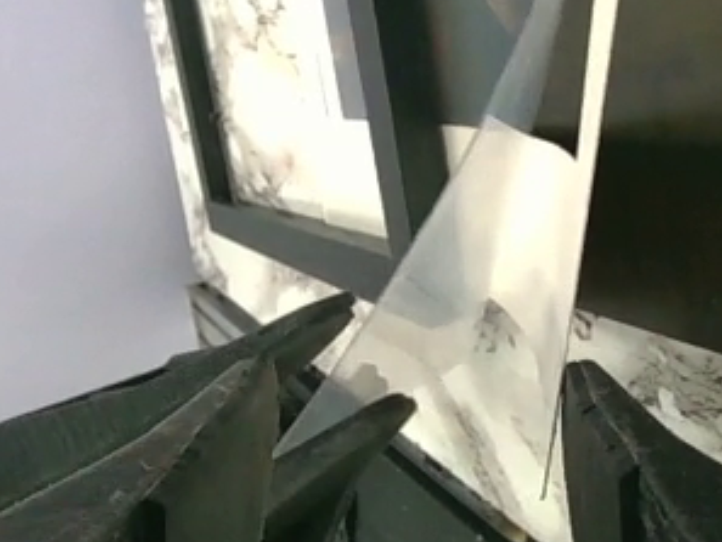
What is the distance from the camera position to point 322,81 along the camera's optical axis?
0.400 metres

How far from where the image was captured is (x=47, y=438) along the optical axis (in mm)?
196

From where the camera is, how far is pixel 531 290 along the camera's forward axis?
270 millimetres

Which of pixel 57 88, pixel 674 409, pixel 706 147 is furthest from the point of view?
pixel 57 88

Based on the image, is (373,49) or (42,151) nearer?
(373,49)

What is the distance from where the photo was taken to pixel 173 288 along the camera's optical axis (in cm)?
84.6

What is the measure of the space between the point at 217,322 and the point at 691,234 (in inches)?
23.56

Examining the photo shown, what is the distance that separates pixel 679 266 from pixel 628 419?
0.100 metres

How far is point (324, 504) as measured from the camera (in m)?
0.203

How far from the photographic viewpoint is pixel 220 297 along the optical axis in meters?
0.752

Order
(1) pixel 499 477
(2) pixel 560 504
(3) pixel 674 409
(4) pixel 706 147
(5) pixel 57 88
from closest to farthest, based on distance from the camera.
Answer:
(4) pixel 706 147 → (3) pixel 674 409 → (2) pixel 560 504 → (1) pixel 499 477 → (5) pixel 57 88

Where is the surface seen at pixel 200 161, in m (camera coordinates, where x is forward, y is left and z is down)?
(0.605, 0.099, -0.068)

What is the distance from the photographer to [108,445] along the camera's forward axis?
195 mm

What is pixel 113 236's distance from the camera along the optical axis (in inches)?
32.31

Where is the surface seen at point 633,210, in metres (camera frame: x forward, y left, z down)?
(0.215, -0.063, -0.014)

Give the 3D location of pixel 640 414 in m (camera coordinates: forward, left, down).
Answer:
(0.113, -0.034, 0.017)

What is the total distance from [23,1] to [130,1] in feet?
0.264

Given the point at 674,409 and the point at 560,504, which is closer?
the point at 674,409

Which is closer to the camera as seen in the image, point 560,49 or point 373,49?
point 560,49

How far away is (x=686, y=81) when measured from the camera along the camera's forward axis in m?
0.187

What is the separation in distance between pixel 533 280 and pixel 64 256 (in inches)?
24.23

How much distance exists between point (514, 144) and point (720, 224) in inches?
3.18

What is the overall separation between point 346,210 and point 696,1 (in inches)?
9.62
